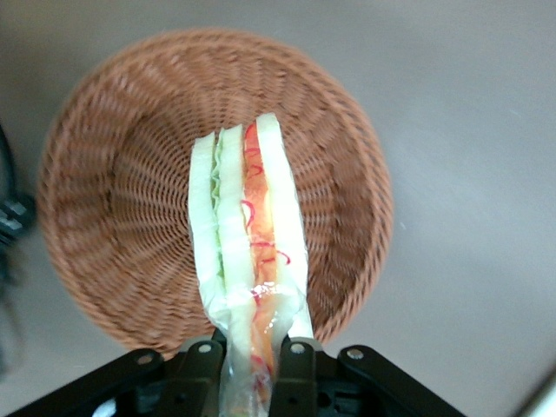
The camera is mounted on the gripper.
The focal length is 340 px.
Looking at the sandwich located at [249, 261] and pixel [18, 116], the camera sits closer to the sandwich located at [249, 261].
Looking at pixel [186, 378] and pixel [348, 33], the camera sits closer to pixel [186, 378].
Judging by eye, pixel [204, 102] is 29.8 cm from the camera.
The distance from the camera to pixel [486, 187] comes out to 32.0 cm.
Pixel [25, 62] lies at roughly 31.0 cm from the camera.
The distance from the camera to pixel [445, 63] comes out to 29.8 cm.
